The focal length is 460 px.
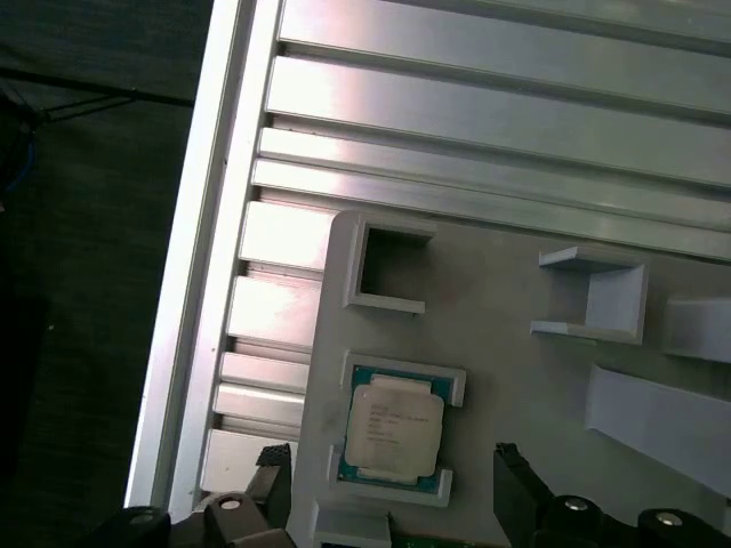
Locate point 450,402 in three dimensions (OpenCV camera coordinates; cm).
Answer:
(4.2, 5.9, 21.7)

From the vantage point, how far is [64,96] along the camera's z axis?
103.7 cm

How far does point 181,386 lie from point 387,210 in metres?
0.142

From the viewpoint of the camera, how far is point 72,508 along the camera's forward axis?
1064mm

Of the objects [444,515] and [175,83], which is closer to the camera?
[444,515]

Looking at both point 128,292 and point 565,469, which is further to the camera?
point 128,292

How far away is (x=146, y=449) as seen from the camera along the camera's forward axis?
0.755ft

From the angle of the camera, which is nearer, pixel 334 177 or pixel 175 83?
pixel 334 177

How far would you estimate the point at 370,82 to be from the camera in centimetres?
24.1

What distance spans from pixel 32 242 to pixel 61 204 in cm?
11.3

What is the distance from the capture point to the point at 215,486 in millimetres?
230

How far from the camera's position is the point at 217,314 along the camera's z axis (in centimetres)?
23.5

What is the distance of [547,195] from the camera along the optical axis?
0.240m

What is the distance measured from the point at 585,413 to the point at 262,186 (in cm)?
20.4

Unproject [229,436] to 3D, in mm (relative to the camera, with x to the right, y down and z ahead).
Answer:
(-69, 81, 232)

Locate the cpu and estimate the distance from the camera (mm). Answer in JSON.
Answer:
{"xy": [394, 426], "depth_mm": 210}

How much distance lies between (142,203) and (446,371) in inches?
42.32

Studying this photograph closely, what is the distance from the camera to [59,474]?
41.77 inches
